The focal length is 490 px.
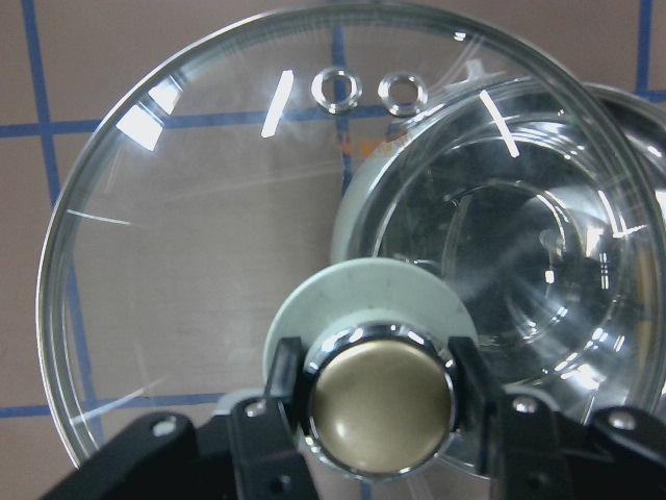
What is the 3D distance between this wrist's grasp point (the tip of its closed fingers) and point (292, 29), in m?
0.128

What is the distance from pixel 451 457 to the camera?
0.248 metres

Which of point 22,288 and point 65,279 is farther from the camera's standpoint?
point 22,288

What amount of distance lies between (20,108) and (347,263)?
36.9cm

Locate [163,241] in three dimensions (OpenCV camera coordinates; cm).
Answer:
(-14.7, -0.6, 40.2)

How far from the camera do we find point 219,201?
40.0 centimetres

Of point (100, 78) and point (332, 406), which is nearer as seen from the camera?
point (332, 406)

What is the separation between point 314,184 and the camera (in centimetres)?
40.1

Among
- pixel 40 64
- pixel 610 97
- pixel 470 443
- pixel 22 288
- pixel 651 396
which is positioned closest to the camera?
pixel 470 443

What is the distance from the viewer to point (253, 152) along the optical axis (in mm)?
389

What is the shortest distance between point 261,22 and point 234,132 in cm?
20.3

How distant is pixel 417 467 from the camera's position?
0.130 m

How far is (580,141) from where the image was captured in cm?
20.1

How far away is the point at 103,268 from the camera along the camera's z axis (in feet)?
1.294

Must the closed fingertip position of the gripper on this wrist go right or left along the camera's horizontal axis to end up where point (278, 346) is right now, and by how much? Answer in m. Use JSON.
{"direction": "left", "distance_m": 0.030}

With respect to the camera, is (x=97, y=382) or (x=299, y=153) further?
(x=97, y=382)

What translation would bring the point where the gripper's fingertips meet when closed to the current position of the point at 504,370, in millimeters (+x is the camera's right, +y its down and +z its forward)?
(78, 28, 108)

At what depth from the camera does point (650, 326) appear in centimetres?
21.4

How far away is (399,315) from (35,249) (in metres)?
0.381

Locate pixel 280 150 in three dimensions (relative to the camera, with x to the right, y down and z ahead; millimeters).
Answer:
(-49, -79, 393)

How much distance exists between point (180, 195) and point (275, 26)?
0.753ft

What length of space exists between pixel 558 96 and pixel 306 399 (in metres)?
0.151

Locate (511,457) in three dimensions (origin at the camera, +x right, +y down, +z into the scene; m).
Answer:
(0.029, 0.036, 0.083)

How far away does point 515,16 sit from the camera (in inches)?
14.90

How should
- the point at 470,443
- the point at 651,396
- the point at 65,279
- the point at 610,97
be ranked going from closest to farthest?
the point at 470,443 → the point at 65,279 → the point at 651,396 → the point at 610,97

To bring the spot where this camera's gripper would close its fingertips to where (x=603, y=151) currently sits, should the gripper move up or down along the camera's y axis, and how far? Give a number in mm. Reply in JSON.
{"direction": "up", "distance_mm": 78}

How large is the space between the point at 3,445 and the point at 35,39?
0.352 m
